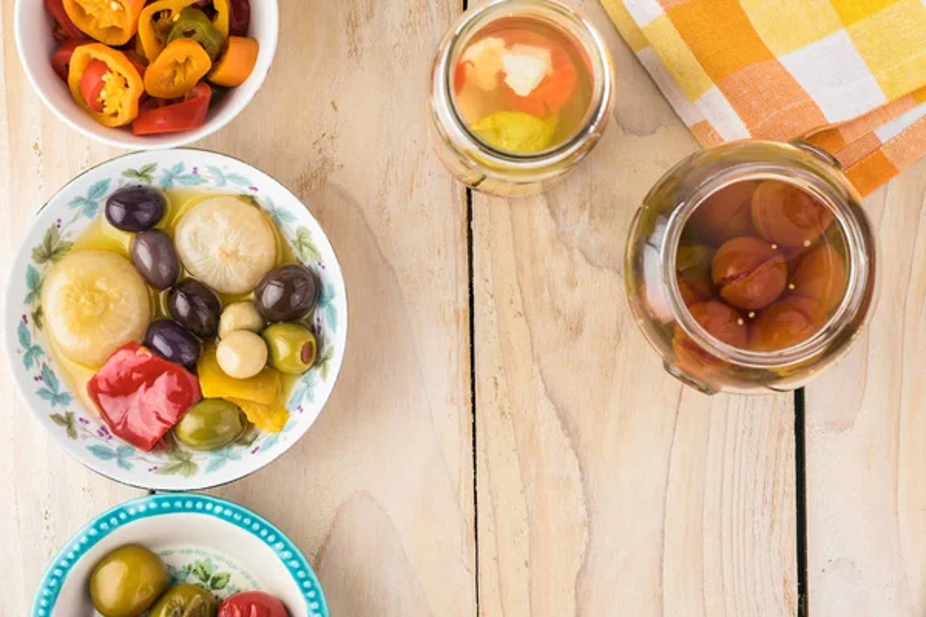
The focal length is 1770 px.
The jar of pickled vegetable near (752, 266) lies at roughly 0.699 m from the camera.
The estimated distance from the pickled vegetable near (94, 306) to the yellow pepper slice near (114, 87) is 0.091 m.
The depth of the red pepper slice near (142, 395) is 0.742 m.
